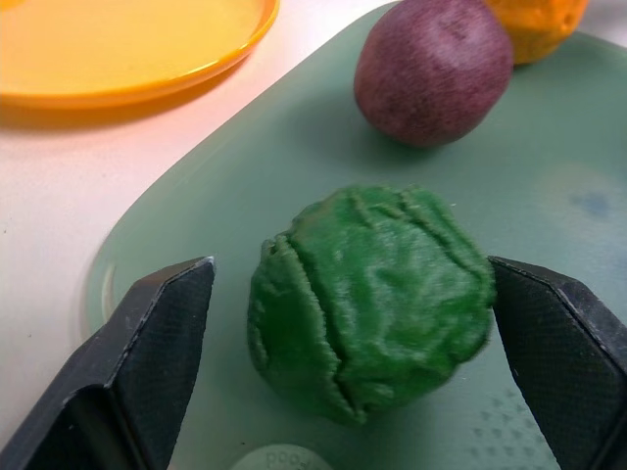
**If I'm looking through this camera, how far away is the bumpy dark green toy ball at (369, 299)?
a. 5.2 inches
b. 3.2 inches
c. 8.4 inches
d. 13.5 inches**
b

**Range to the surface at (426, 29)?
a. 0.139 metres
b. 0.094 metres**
a

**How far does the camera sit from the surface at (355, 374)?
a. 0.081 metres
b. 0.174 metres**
a

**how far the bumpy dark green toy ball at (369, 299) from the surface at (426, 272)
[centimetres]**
1.4 centimetres

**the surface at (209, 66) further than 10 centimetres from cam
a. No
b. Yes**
b

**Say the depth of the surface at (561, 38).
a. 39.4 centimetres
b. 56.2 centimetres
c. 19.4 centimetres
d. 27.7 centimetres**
c

